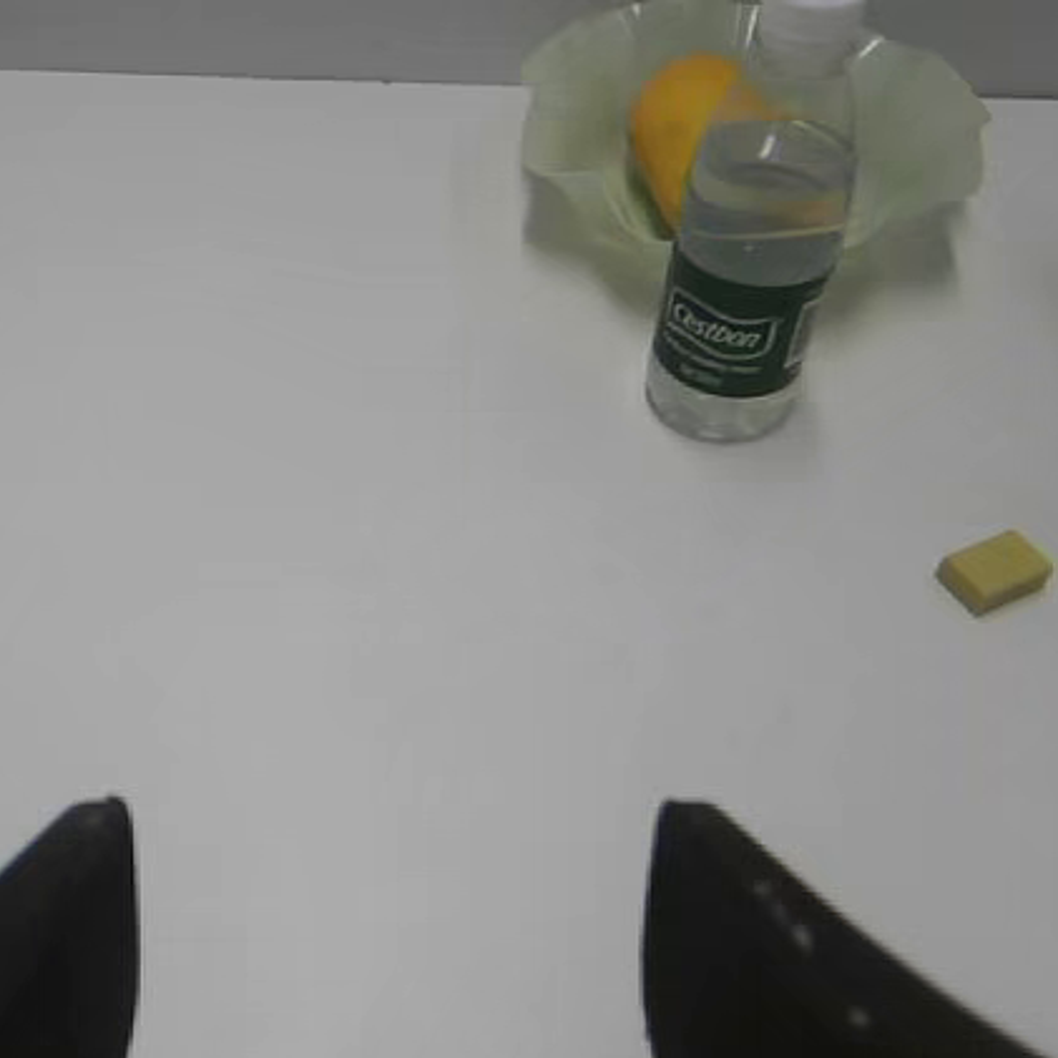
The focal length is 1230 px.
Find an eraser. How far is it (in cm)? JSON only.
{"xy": [993, 569], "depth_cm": 43.4}
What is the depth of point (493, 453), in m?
0.49
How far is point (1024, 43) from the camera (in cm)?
64.6
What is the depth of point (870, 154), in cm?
60.1
